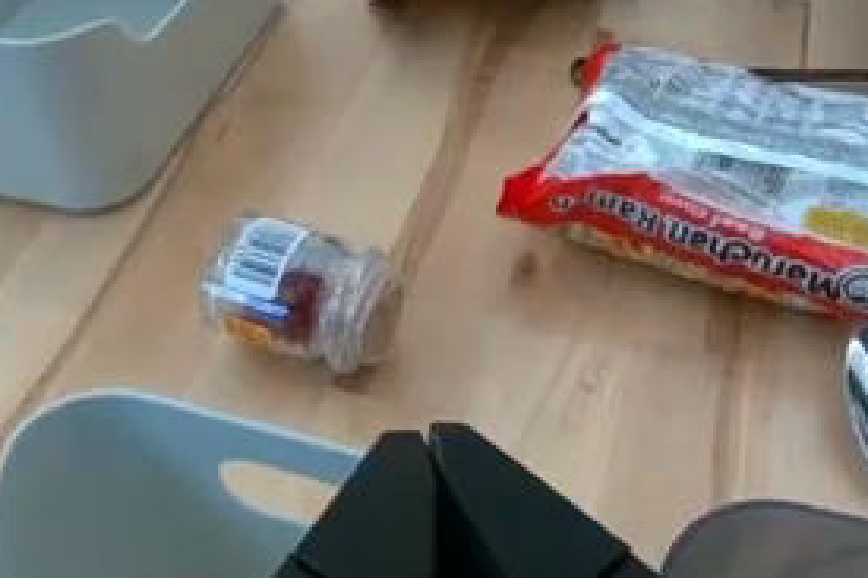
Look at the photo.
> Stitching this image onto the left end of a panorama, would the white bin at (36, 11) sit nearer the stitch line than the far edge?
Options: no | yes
no
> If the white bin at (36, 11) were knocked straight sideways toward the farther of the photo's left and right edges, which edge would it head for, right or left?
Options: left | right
right
